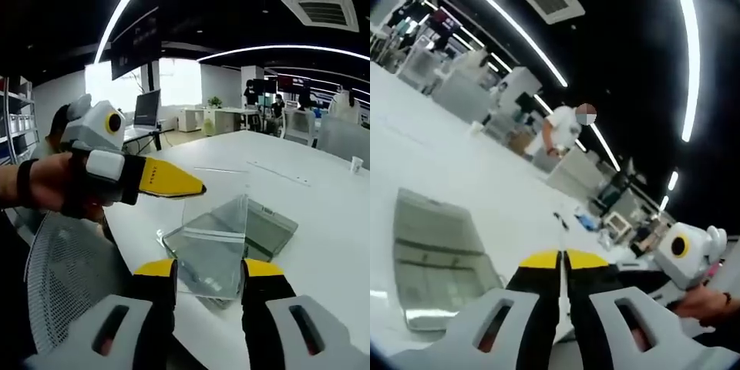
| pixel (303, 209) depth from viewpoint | 358 millimetres |
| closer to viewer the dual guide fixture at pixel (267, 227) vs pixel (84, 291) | pixel (84, 291) |
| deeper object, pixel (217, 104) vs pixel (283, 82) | pixel (217, 104) |
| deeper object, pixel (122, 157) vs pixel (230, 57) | pixel (230, 57) |
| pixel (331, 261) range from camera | 201 millimetres |
